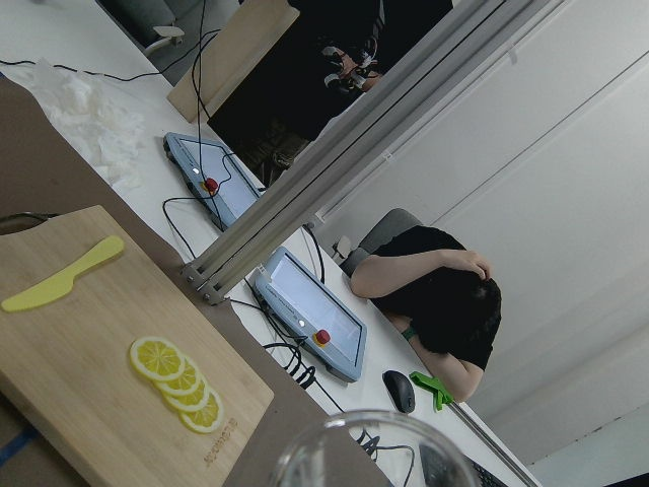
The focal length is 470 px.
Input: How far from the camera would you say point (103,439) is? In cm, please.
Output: Looks like 40.0 centimetres.
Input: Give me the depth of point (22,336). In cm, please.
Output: Depth: 40.5 centimetres.
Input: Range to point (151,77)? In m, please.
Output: That's 1.241 metres.
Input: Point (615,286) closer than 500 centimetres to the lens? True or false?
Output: True.
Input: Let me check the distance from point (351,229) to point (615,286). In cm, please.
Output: ~137.6 centimetres
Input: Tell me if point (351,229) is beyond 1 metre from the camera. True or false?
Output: True.
